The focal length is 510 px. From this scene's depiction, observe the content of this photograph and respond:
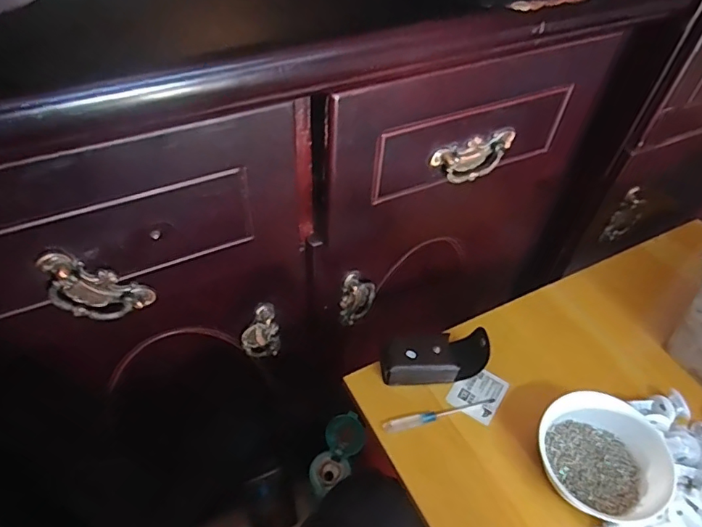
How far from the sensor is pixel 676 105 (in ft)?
1.658

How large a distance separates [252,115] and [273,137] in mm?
26

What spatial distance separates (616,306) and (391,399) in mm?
319

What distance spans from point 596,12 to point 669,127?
214 mm

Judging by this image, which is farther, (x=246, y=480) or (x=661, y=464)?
(x=246, y=480)

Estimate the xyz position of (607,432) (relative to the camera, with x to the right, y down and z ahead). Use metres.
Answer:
(0.249, 0.165, 0.493)

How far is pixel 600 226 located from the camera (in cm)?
63.9

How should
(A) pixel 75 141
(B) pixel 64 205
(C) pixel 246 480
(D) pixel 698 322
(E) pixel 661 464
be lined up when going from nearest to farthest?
1. (A) pixel 75 141
2. (B) pixel 64 205
3. (E) pixel 661 464
4. (D) pixel 698 322
5. (C) pixel 246 480

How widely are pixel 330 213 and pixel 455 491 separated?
27.9 centimetres

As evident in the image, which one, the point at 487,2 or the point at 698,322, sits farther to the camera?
the point at 698,322

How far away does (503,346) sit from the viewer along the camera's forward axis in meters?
0.592

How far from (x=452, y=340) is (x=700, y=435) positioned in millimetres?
259

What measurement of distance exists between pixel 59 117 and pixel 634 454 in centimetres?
54.2

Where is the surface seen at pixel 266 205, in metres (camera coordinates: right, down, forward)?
(-0.067, -0.045, 0.399)

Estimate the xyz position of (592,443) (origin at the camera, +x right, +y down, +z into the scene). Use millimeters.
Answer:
(234, 174, 490)

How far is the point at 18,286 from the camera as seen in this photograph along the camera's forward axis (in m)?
0.349

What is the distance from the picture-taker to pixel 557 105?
1.543 feet

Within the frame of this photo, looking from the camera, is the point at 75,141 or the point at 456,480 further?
the point at 456,480

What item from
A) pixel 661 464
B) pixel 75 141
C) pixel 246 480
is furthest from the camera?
pixel 246 480

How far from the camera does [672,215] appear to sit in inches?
27.43

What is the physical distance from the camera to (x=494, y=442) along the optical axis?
1.632 ft

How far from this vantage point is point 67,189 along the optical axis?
12.24 inches

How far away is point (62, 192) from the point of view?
0.311 metres
